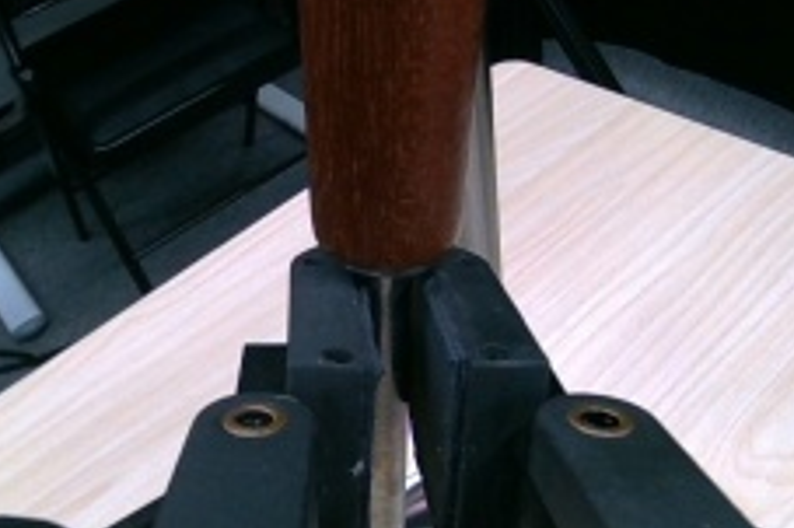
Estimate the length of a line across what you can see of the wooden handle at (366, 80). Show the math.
Real size ~ 1.9 cm
Endpoints: (306, 80), (473, 80)
Apparent size = 473 - 306 = 167 px
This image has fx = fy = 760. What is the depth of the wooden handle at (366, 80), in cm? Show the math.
Distance from the camera = focal length * real size / apparent size = 760 * 1.9 / 167 = 8.6 cm
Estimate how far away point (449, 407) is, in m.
0.08
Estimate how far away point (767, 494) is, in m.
0.35
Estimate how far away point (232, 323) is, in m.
0.49
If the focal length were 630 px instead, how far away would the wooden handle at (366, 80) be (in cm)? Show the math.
Distance from the camera = focal length * real size / apparent size = 630 * 1.9 / 167 = 7.2 cm
